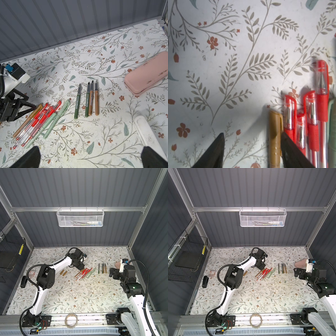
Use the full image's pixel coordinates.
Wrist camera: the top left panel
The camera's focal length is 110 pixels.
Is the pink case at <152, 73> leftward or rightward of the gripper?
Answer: right
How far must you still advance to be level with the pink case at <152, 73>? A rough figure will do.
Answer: 25 centimeters
